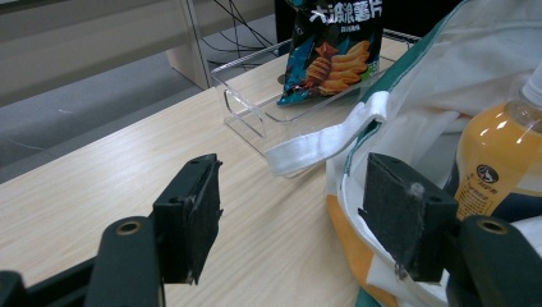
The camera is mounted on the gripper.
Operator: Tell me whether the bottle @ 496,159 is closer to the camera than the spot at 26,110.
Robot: yes
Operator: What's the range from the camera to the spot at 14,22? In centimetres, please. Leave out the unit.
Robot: 106.2
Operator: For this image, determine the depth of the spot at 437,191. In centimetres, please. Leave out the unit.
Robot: 7.4
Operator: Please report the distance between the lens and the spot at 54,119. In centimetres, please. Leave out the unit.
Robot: 166.2
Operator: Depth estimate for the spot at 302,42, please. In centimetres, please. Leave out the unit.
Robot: 34.9
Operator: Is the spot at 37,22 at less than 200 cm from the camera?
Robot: yes
